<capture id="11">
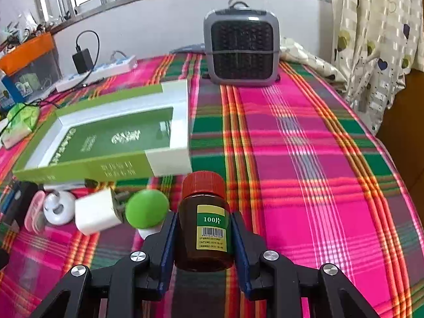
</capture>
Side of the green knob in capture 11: left.
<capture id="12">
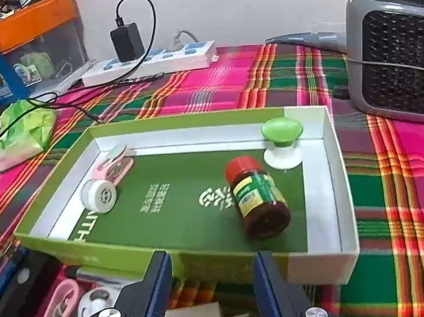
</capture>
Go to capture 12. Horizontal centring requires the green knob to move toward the left.
